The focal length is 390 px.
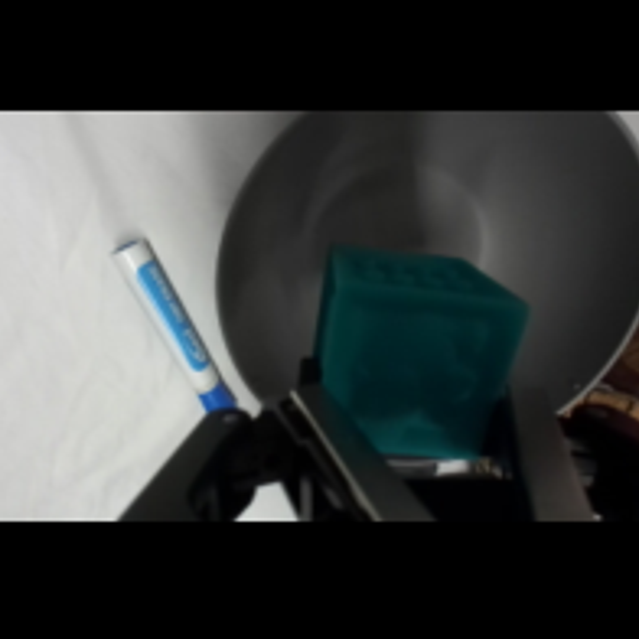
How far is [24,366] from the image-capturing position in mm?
237

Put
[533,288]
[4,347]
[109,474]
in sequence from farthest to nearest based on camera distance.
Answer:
[109,474] > [4,347] > [533,288]

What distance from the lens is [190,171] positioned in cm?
19.5

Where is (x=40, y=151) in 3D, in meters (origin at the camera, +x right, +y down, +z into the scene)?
(-0.137, -0.083, 0.189)

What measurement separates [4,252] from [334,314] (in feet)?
0.668

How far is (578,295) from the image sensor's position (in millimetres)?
189

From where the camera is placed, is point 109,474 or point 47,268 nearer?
point 47,268

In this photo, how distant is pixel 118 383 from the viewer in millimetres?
244

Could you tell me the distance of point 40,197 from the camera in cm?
19.8

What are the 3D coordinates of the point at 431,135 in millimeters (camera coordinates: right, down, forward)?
(50, -83, 180)

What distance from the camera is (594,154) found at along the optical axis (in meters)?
0.154

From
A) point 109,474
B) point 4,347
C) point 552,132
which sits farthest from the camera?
point 109,474

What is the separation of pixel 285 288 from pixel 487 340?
114 mm

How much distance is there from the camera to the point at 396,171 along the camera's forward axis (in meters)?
0.194

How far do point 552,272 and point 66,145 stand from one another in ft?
0.804

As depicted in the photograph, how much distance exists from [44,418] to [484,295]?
278 millimetres

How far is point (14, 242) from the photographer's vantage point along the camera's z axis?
207mm

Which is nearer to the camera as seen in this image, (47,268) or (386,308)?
(386,308)

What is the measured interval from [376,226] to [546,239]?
8.0 cm

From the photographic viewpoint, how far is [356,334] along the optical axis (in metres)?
0.112

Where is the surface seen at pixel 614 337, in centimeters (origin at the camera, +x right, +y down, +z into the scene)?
(12.9, 0.8, 17.7)

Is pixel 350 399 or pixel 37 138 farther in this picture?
pixel 37 138

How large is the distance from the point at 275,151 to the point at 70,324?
16.9cm
